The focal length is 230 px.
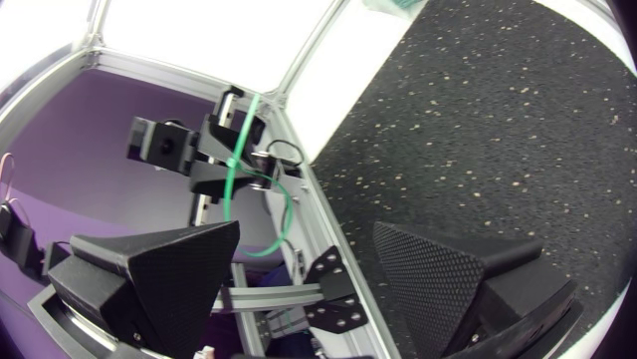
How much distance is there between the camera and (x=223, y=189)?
0.21 m

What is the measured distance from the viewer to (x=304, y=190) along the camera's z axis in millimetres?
519

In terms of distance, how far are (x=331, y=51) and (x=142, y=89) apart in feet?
8.34

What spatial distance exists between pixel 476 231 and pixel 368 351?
0.26 meters

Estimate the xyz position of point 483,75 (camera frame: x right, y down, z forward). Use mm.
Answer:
(262, -140, 244)

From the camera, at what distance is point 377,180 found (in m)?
0.39

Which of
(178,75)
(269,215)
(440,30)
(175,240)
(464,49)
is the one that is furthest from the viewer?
(269,215)

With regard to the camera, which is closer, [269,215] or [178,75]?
[178,75]

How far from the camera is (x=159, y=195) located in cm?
133.1

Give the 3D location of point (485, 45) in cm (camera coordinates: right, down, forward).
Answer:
(28.1, -19.6, 23.8)

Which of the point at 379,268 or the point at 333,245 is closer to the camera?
the point at 379,268

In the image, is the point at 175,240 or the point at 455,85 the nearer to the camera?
the point at 175,240

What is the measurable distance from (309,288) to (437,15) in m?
0.55

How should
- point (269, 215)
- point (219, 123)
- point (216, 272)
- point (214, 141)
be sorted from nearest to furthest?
point (216, 272)
point (214, 141)
point (219, 123)
point (269, 215)

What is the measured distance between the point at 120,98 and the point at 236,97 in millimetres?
2519

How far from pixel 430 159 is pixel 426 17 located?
299 mm

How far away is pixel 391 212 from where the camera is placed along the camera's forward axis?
1.140 feet

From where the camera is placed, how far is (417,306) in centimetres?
6.4

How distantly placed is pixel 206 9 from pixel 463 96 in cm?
71.6

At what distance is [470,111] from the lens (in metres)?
0.26

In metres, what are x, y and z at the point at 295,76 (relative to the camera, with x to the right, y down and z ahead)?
(-0.049, -0.324, 0.752)

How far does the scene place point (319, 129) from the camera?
58.2cm

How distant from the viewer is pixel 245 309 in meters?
0.24
